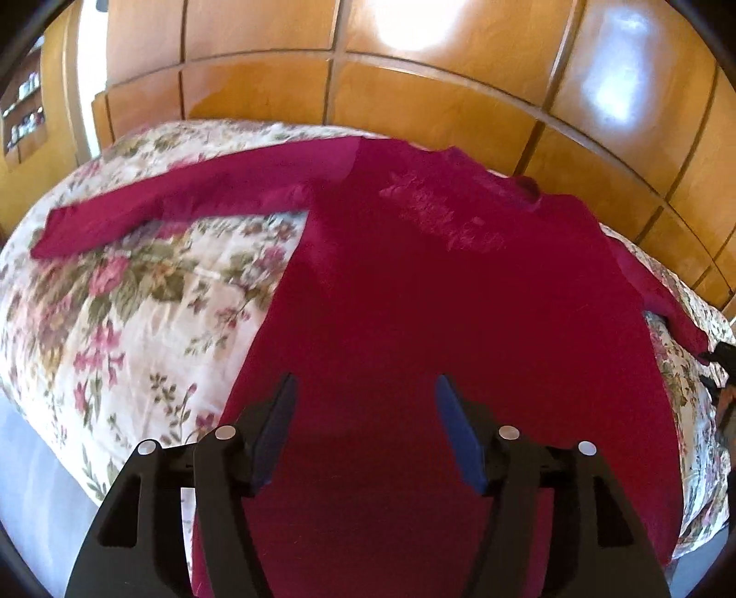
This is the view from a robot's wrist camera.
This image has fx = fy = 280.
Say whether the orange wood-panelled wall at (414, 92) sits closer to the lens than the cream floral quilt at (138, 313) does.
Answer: Nope
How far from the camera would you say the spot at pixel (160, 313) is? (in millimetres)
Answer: Depth: 158 millimetres.
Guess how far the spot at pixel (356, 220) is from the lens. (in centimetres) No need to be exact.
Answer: Estimated at 23 centimetres.
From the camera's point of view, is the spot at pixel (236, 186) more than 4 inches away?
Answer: Yep
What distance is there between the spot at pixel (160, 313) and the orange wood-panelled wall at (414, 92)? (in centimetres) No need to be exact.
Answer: 50 centimetres
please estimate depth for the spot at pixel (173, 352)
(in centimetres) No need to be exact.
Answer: Close to 14 centimetres.
